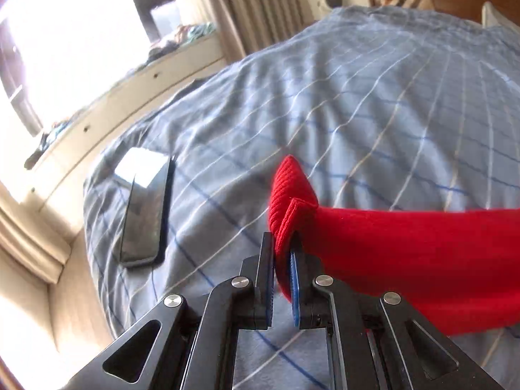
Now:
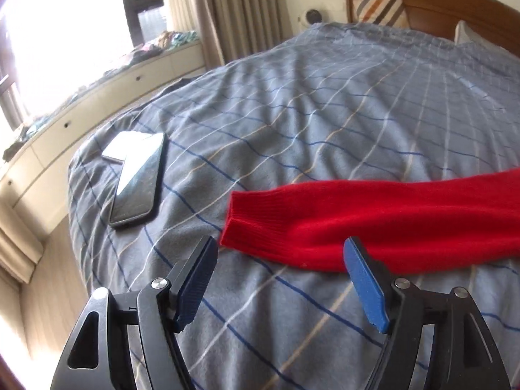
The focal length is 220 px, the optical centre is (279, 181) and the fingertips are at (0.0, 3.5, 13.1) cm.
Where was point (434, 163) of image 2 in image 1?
[476, 201]
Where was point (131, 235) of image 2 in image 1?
[140, 278]
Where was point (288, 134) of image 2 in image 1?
[307, 160]
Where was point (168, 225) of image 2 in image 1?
[170, 279]
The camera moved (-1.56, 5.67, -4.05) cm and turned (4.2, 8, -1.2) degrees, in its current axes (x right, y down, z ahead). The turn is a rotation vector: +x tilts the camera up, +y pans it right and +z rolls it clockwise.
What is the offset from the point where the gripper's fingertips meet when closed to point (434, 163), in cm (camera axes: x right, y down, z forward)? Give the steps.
In image 1: (476, 201)
Lens distortion: too large to triangulate
Depth by eye ≈ 21.3 cm
Right of the camera ≈ 18.5 cm
Down from the camera ≈ -2.2 cm
Offset = (right, down, depth) − fingertips = (18.5, -2.2, 21.3) − (0.0, 3.5, 13.1) = (18.5, -5.7, 8.2) cm
Would closing now pinch that exact spot? no
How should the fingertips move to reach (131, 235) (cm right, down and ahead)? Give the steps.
In image 1: (140, 278)
Lens distortion: too large to triangulate
Depth by eye ≈ 19.5 cm
Right of the camera ≈ -16.1 cm
Down from the camera ≈ 5.8 cm
Offset = (right, down, depth) − fingertips = (-16.1, 5.8, 19.5) − (0.0, 3.5, 13.1) = (-16.1, 2.3, 6.4) cm
Would closing now pinch that exact spot? no
